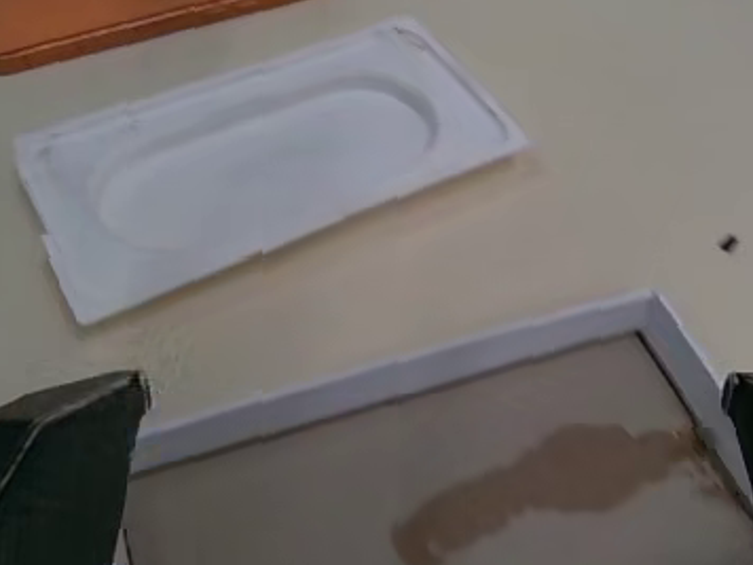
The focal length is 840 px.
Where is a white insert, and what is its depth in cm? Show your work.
Pixel: (170, 189)
Opposite edges: (44, 234), (461, 67)
Span in the image = √((461 - 44)² + (234 - 67)²) = 449 px
Actual span ≈ 17.8 cm
Distance from the camera = focal length × actual span / span in the image = 840 × 17.8 / 449 = 33.3 cm
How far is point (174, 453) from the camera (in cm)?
24.4
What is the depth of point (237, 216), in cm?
29.9
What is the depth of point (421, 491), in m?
0.24
